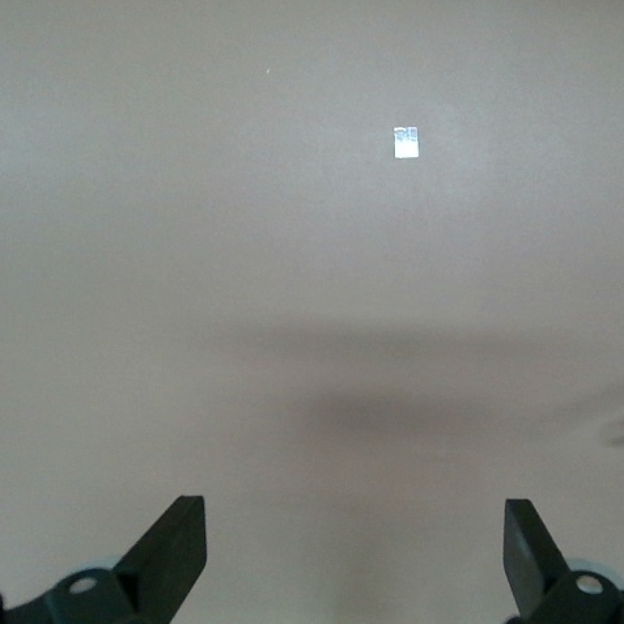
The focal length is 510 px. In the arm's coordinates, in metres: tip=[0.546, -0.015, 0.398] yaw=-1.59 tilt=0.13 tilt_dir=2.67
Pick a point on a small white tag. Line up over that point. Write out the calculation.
Small white tag: at (406, 136)
Where the gripper would land: (399, 297)
Error right in the picture ≈ 0.010 m
Error up in the picture ≈ 0.170 m
Picture right, in the arm's axes = (cos(yaw), sin(yaw)) = (cos(-1.59), sin(-1.59)) = (-0.019, -1.000)
Picture up, in the arm's axes = (-sin(yaw), cos(yaw)) = (1.000, -0.019)
Move = error right · picture right + error up · picture up = 0.010 · (-0.019, -1.000) + 0.170 · (1.000, -0.019) = (0.170, -0.013) m
New position = tip + move = (0.546, -0.015) + (0.170, -0.013) = (0.716, -0.028) m
Length of the move = √(0.170² + (-0.013)²) = 0.170 m
Lined up already (within 0.02 m)? 0.170 ≥ 0.02, so no
